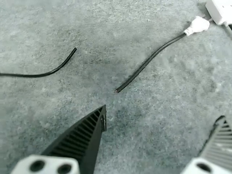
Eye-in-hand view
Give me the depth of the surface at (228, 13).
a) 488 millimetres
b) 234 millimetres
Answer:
b
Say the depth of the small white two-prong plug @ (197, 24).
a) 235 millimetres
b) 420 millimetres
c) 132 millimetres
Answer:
a
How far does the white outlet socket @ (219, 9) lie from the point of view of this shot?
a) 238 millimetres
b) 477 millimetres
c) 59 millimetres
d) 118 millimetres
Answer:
a
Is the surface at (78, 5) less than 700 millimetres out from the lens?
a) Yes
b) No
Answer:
a
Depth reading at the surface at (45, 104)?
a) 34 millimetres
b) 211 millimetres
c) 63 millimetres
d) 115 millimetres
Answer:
b
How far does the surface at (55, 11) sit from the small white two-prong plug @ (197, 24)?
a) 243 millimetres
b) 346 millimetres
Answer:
a
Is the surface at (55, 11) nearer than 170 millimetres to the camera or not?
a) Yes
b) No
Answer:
b
